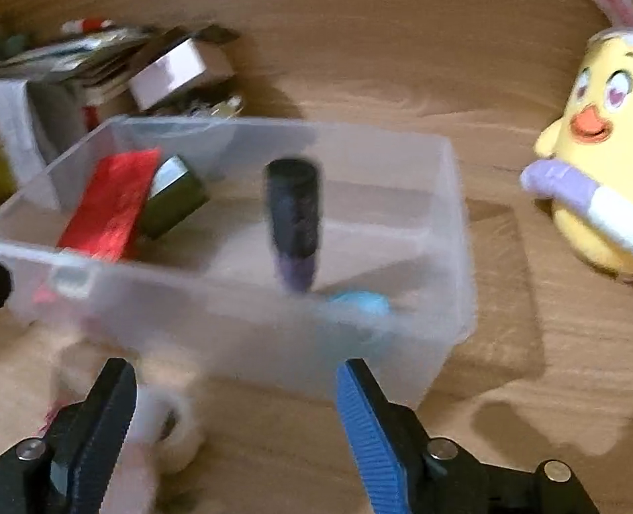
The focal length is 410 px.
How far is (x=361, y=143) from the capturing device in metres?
0.268

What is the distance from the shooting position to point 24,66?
279mm

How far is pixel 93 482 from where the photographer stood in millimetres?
65

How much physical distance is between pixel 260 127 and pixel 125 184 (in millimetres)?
101

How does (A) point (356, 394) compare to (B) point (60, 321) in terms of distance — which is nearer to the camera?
(A) point (356, 394)

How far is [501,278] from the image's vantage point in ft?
0.870

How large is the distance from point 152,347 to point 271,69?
0.937 ft

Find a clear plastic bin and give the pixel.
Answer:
[456, 237]

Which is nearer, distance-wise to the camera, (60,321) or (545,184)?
(60,321)

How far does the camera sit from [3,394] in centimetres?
18.3

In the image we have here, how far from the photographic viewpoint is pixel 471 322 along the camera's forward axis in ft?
0.469

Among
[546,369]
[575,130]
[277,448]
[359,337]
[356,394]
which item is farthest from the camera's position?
[575,130]

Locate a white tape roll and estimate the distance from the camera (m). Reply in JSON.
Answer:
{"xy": [174, 425], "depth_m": 0.160}

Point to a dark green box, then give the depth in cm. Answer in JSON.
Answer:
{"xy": [177, 196], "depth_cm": 27.1}

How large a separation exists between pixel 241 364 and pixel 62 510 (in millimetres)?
140

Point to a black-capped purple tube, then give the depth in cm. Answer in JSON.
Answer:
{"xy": [293, 223], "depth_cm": 19.0}

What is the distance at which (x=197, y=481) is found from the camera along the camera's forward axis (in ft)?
0.534

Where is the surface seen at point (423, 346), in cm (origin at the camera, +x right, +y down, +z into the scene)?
(4.1, 3.3, 15.1)

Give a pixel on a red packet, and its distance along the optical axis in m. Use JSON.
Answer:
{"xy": [113, 203], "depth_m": 0.248}

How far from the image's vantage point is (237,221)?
0.308 meters

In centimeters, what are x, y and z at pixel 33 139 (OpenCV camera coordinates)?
(-22.4, -9.9, 26.9)

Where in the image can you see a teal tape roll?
(358, 304)

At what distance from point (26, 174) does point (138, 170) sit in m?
0.151
